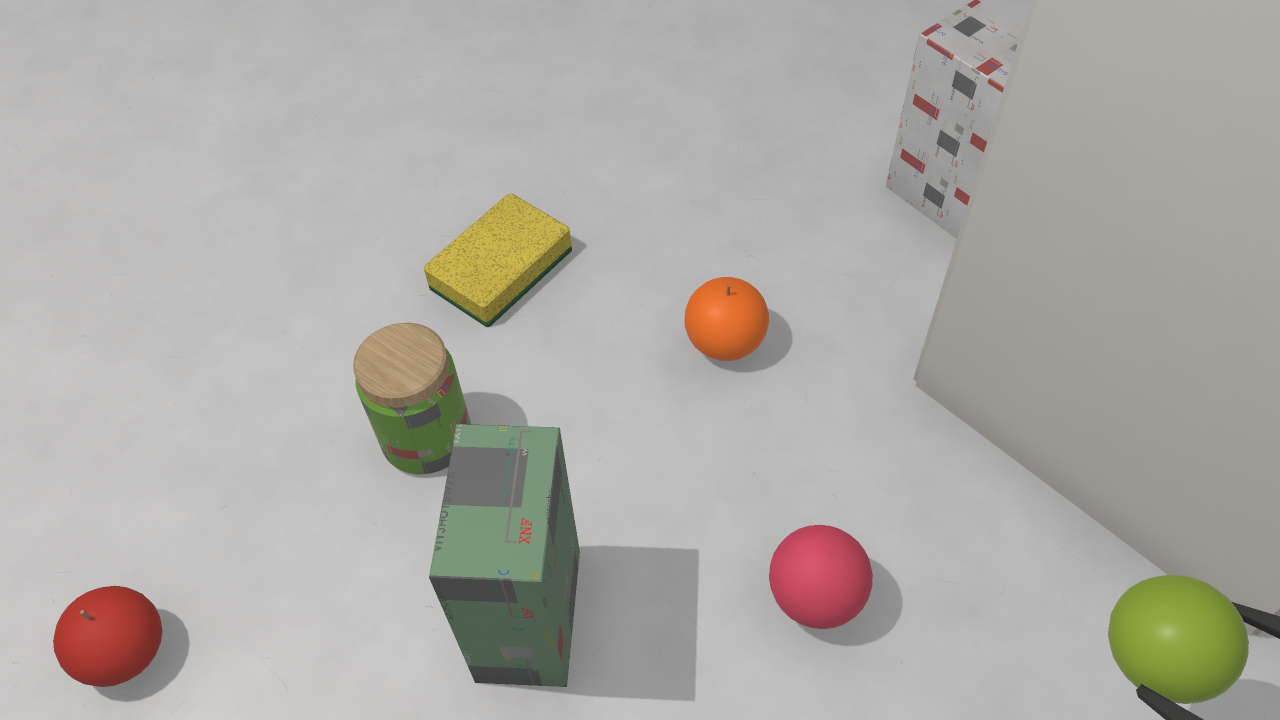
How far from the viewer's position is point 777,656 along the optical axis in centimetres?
71.8

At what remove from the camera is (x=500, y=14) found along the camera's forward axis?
111.5 centimetres

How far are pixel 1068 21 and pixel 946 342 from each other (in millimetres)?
278

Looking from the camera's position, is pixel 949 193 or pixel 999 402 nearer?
pixel 999 402

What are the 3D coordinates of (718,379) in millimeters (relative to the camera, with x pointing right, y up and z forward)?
(61, -15, 847)

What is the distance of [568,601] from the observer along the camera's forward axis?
70.3 cm

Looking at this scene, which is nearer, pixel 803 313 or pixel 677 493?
pixel 677 493

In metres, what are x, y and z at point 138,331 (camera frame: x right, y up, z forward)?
(-0.407, 0.023, 0.889)

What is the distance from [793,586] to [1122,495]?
0.772ft

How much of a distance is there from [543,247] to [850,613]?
38.5cm

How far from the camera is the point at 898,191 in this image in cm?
95.0

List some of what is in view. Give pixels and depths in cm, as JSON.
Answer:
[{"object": "box", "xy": [508, 554], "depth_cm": 58.5}, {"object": "jar", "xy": [410, 396], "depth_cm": 72.3}]

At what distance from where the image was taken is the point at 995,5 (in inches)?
43.39

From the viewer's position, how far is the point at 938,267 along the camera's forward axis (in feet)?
2.97

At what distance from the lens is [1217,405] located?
2.044ft

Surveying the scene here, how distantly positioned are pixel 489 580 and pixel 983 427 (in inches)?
16.03

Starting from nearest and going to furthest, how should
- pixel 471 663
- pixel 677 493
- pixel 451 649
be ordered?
pixel 471 663 → pixel 451 649 → pixel 677 493

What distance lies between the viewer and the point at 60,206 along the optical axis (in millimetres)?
973
